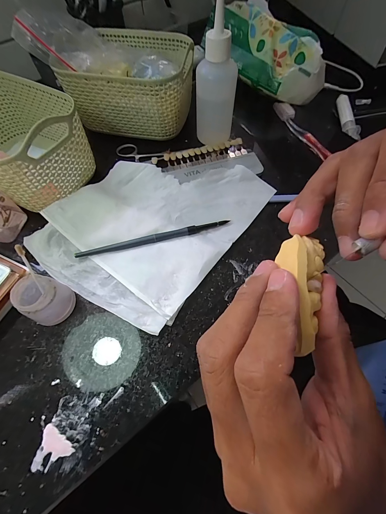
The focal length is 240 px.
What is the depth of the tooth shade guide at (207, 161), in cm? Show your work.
Edges: (153, 164), (254, 153)
Actual size across the view ≈ 13.3 cm
Size in pixels = √((254 − 153)² + (164 − 153)²) = 102 px
Distance from the camera = focal length × actual size ÷ size in pixels = 240 × 13.3 ÷ 102 = 31.3 cm
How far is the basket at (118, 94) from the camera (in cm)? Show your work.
Edges: (51, 68), (193, 68)
Actual size across the view ≈ 19.3 cm
Size in pixels = 193 − 51 = 142 px
Distance from the camera = focal length × actual size ÷ size in pixels = 240 × 19.3 ÷ 142 = 32.6 cm
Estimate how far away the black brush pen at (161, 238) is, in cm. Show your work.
Edges: (75, 256), (229, 222)
Actual size across the view ≈ 16.9 cm
Size in pixels = √((229 − 75)² + (256 − 222)²) = 158 px
Distance from the camera = focal length × actual size ÷ size in pixels = 240 × 16.9 ÷ 158 = 25.7 cm
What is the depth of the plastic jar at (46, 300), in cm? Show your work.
Edges: (15, 284), (70, 315)
Actual size across the view ≈ 5.6 cm
Size in pixels = √((70 − 15)² + (315 − 284)²) = 63 px
Distance from the camera = focal length × actual size ÷ size in pixels = 240 × 5.6 ÷ 63 = 21.3 cm
